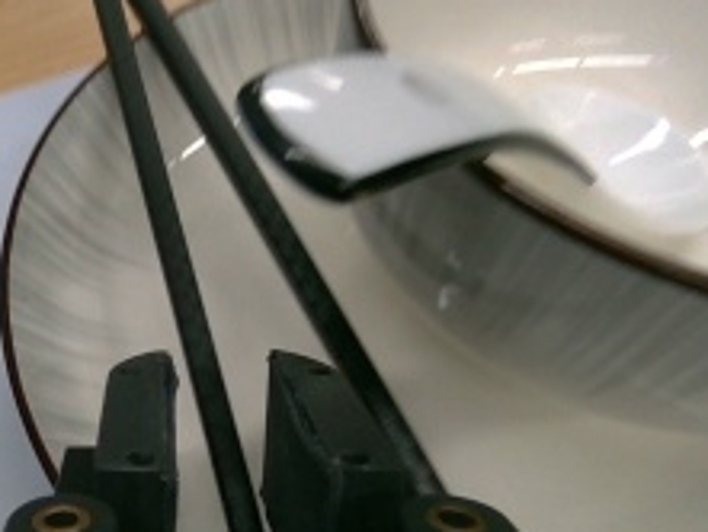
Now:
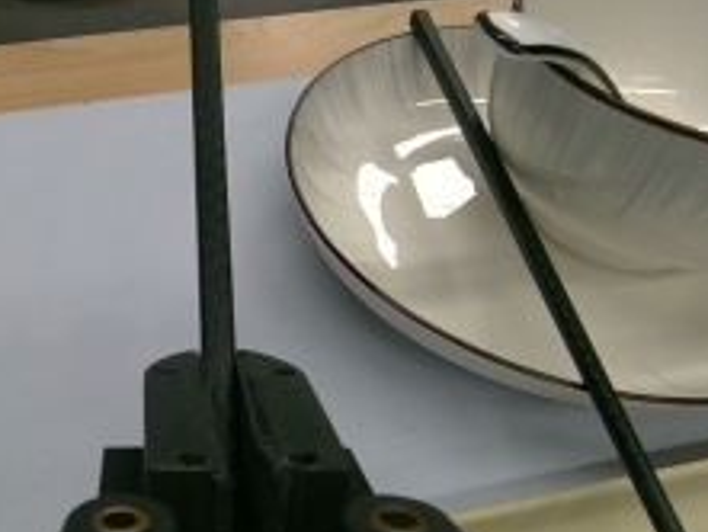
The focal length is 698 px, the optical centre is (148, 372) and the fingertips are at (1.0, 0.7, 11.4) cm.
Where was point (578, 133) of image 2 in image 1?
[488, 233]
